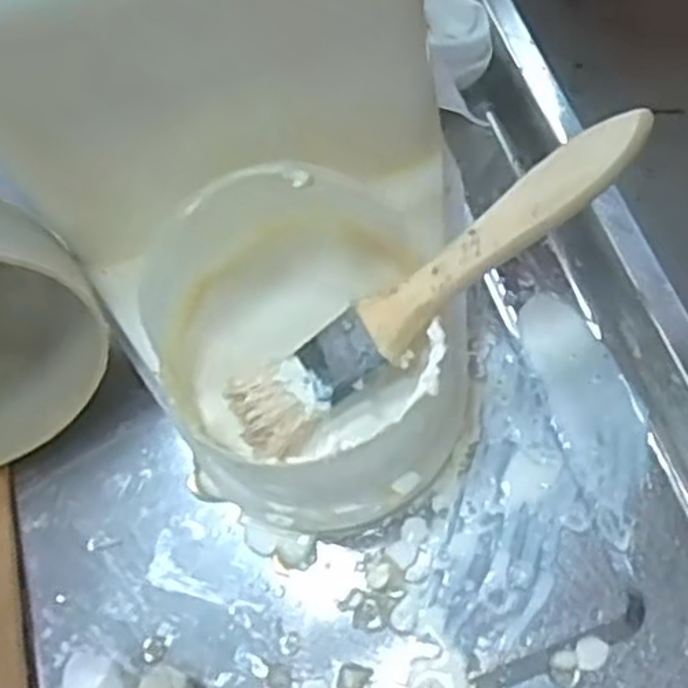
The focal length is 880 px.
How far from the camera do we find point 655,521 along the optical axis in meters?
0.285

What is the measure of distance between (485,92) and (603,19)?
102.0cm

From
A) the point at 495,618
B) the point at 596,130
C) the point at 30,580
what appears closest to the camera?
the point at 596,130

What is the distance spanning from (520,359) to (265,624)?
122mm

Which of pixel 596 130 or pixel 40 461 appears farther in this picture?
pixel 40 461

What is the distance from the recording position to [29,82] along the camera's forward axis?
226 millimetres

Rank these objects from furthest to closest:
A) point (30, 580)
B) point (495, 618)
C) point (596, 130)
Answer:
point (30, 580), point (495, 618), point (596, 130)

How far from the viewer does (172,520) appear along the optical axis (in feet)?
1.021

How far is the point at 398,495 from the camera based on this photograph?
0.289 metres

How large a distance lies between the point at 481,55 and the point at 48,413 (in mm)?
212

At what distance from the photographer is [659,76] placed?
1.228 m

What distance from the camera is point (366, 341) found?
0.261 m

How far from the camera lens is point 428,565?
0.289 meters

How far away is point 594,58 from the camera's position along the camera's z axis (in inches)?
48.75

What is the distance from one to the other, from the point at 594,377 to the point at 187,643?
0.160 meters

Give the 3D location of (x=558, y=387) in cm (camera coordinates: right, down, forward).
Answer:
(7.6, 1.5, 30.7)

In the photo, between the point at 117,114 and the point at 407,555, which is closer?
the point at 117,114

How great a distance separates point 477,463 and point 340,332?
72mm

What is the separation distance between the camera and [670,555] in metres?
0.280

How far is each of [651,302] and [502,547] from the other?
96mm

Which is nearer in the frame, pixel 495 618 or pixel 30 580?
pixel 495 618

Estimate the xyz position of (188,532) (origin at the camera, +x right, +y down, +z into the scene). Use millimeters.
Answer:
(-51, 62, 309)

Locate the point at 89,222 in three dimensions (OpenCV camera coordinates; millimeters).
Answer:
(-77, -38, 279)
